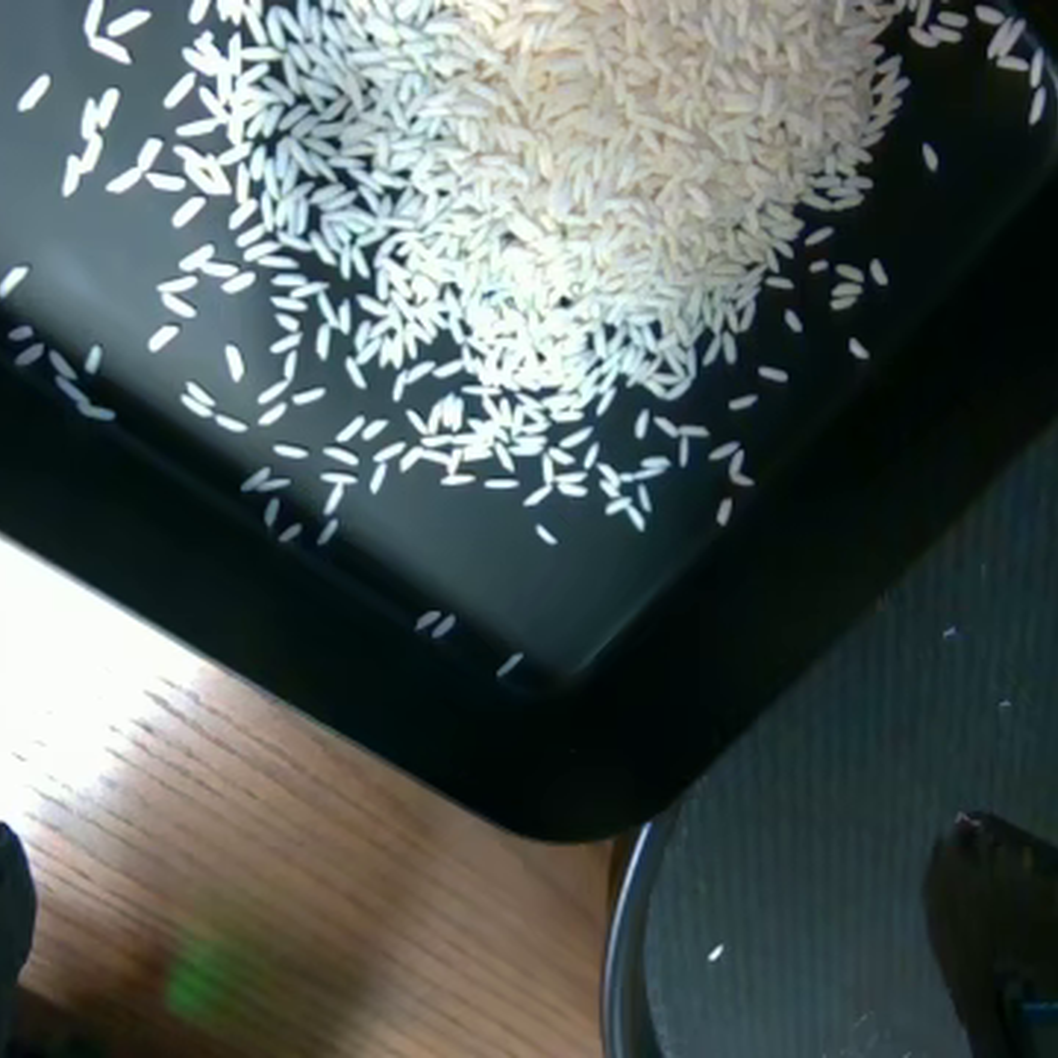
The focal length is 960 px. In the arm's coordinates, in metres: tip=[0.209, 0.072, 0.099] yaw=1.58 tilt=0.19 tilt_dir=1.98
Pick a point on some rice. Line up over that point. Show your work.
Rice: at (536, 177)
Spot straight below the gripper: (390, 498)
Offset right in the image ≈ 0.029 m
Offset up in the image ≈ 0.062 m
Image right, in the arm's axes = (cos(yaw), sin(yaw)) = (cos(1.58), sin(1.58)) = (-0.009, 1.000)
Image up, in the arm's axes = (-sin(yaw), cos(yaw)) = (-1.000, -0.009)
Move = offset right × image right + offset up × image up = 0.029 × (-0.009, 1.000) + 0.062 × (-1.000, -0.009) = (-0.062, 0.028) m
Target = tip + move = (0.209, 0.072) + (-0.062, 0.028) = (0.147, 0.100) m
Length of the move = √((-0.062)² + 0.028²) = 0.068 m
Lined up before moving (within 0.02 m)? 0.068 ≥ 0.02, so no
